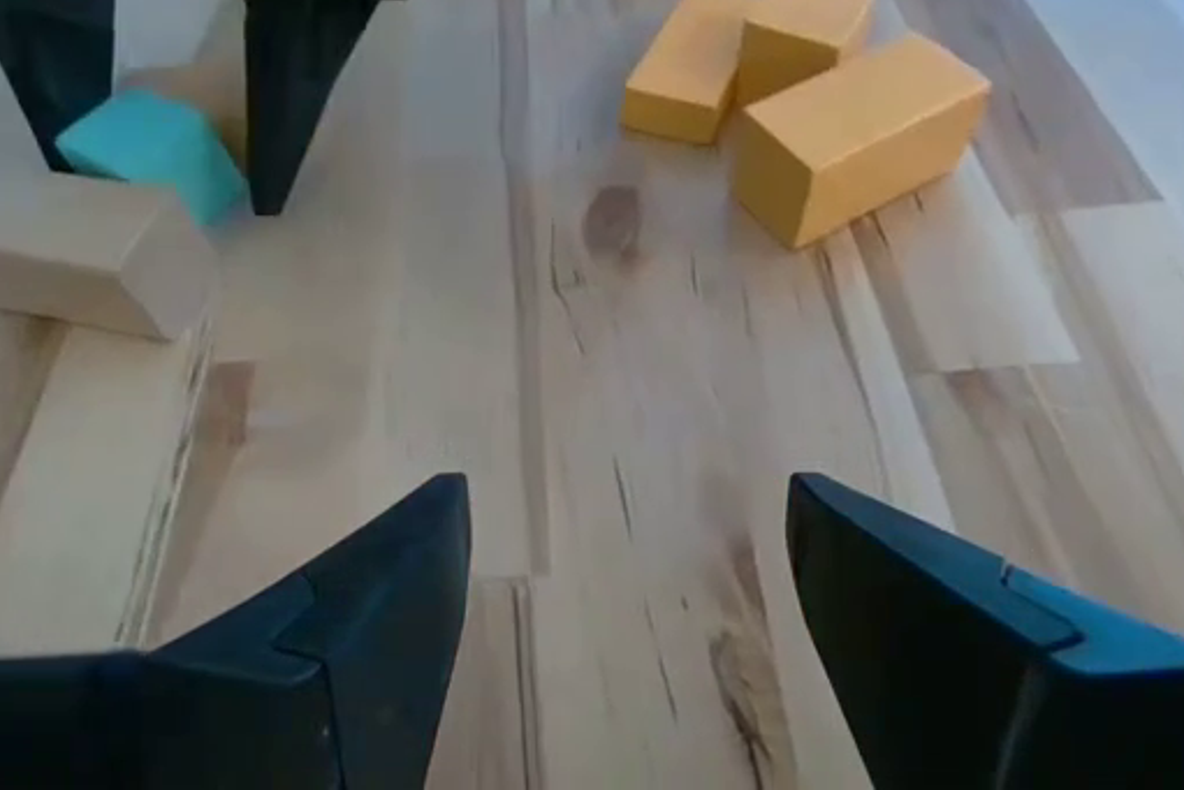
The pale blue block near x=147, y=142 to the yellow block near x=858, y=133, how far?
=> ~0.191 meters
How wide does the hand have to open to take the yellow block near x=858, y=133?
=> ~0.038 meters
